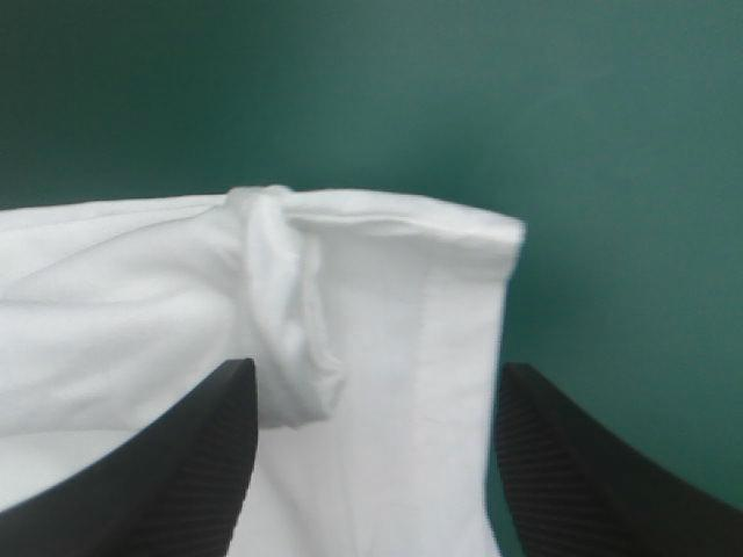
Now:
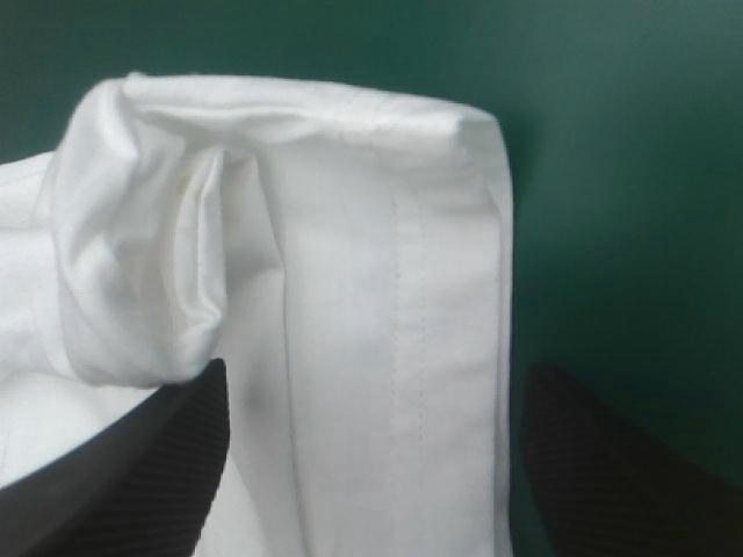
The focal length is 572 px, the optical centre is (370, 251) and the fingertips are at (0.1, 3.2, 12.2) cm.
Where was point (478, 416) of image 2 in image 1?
[473, 421]
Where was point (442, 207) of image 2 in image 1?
[470, 278]
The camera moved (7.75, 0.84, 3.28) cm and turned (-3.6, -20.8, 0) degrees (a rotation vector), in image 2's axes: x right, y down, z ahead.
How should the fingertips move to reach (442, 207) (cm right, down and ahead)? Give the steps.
In image 1: (470, 278)
Lens distortion: small
Without the rotation = (470, 278) rotated by (3.6, 20.8, 0) degrees = (710, 243)
Parallax in x = 710 - 442 = 268 px
Pixels from centre = 710 - 370 = 340 px
Depth = (focal length * move right - pixels from centre * move ahead) / parallax = (572 * 7.75 - 340 * 3.28) / 268 = (4433 - 1115.2) / 268 = 3317.8 / 268 = 12.4 cm
Right of the camera = (x - centre x) * depth / focal length = (442 - 370) * 12.4 / 572 = 1.6 cm
Down from the camera = (y - centre y) * depth / focal length = (207 - 251) * 12.4 / 572 = -1.0 cm
From the fingertips = (right, down, depth) - fingertips = (1.6, -1.0, 12.4) - (0.1, 3.2, 12.2) = (1.5, -4.2, 0.2) cm
Between the fingers? no
